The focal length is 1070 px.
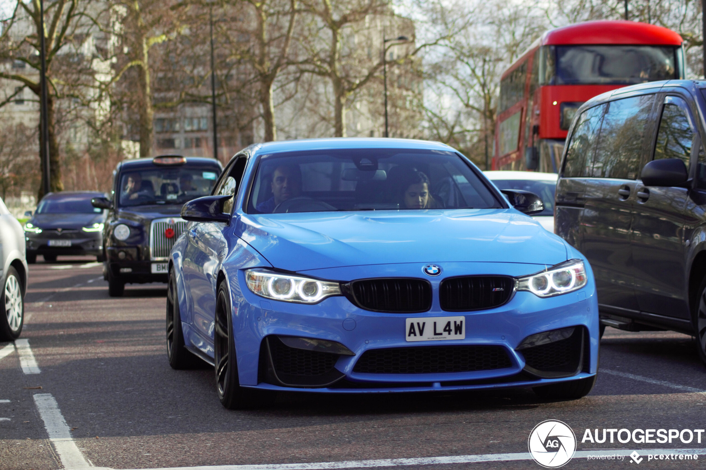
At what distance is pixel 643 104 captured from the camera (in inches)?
318

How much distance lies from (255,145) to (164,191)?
30.4 feet

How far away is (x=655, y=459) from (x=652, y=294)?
3404 millimetres

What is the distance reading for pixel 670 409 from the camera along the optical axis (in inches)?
217

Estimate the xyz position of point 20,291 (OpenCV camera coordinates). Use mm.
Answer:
(-3073, 521, 9875)

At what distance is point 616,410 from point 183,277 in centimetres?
327

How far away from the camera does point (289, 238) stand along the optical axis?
560 centimetres

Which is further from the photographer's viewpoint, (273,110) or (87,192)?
(273,110)

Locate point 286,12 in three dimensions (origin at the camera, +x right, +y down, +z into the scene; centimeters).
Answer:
(-292, -983, 4712)

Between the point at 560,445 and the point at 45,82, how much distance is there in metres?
36.6

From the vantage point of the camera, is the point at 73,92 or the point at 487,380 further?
the point at 73,92

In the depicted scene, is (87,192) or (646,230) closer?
(646,230)

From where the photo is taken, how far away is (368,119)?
62.6 meters

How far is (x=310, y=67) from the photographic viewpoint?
51250 millimetres

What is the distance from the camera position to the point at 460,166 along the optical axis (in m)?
6.84

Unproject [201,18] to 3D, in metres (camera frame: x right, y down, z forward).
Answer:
(-6.19, -8.84, 43.56)

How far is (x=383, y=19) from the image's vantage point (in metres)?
48.9

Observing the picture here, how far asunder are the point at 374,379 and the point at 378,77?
44.2 meters

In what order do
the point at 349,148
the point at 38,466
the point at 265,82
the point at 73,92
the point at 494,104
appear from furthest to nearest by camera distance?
the point at 494,104 > the point at 265,82 > the point at 73,92 > the point at 349,148 > the point at 38,466

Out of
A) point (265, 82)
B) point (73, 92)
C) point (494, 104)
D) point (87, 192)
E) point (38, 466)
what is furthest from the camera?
point (494, 104)

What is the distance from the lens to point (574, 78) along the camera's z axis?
19.8 meters

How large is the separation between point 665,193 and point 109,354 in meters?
4.52

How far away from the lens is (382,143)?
23.0 ft
